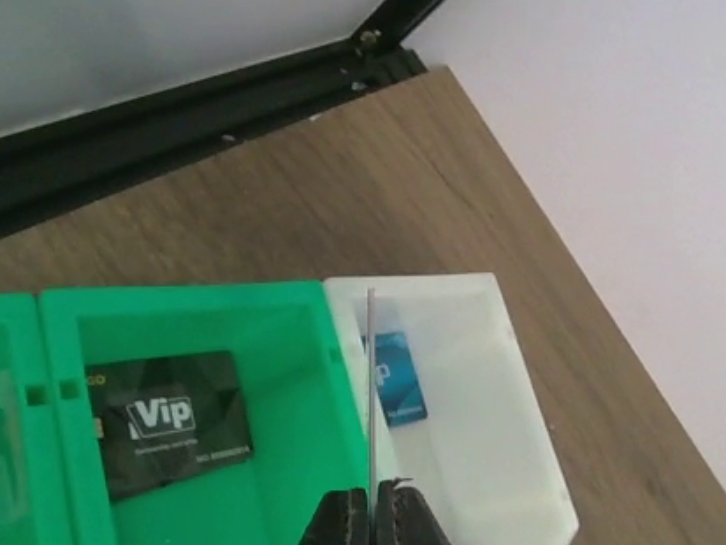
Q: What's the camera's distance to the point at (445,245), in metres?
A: 0.502 m
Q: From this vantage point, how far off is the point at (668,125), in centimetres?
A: 51.8 cm
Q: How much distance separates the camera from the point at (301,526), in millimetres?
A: 311 mm
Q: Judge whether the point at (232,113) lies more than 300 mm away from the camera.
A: yes
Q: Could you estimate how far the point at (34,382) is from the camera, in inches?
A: 8.6 in
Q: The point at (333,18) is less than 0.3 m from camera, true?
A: no
